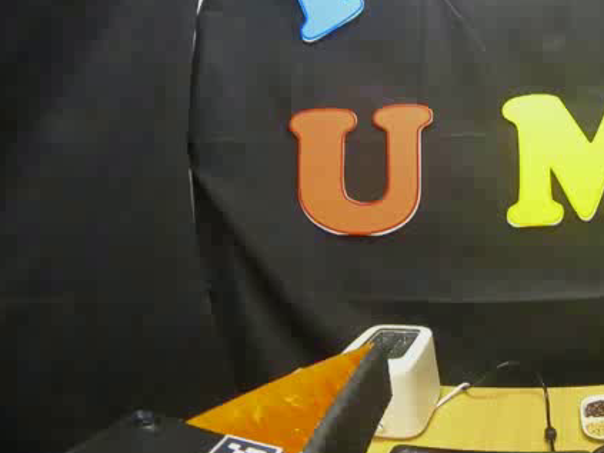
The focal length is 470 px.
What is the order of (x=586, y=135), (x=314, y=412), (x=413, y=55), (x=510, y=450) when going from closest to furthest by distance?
1. (x=314, y=412)
2. (x=510, y=450)
3. (x=586, y=135)
4. (x=413, y=55)

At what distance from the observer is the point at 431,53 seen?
2.834 ft

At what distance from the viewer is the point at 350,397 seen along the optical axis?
11.7 centimetres

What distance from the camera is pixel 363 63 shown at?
93.5cm

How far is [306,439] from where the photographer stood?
9.6cm

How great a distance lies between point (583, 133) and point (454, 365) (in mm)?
601

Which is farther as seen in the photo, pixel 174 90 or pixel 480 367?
pixel 174 90

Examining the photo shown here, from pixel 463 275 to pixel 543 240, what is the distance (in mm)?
177

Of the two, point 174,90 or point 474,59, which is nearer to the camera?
point 474,59

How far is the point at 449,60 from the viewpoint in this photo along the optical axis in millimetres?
848

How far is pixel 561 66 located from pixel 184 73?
34.89 inches

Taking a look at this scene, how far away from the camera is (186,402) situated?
0.995m

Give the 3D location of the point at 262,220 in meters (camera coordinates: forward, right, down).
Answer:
(1.055, -0.093, -0.012)

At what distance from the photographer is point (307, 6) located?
99.2 cm

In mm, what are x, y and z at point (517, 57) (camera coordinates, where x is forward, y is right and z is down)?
(782, 417, -387)

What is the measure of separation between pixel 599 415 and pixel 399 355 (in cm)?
32.1

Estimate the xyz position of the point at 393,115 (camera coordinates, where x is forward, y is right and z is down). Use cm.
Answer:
(90.4, 18.3, -26.0)

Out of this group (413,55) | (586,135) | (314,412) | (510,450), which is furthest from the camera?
(413,55)

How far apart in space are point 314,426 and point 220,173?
1036mm

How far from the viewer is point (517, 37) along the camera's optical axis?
776 millimetres

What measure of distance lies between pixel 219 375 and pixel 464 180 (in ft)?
2.557

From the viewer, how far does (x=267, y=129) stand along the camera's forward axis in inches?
41.05

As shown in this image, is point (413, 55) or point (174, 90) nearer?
point (413, 55)
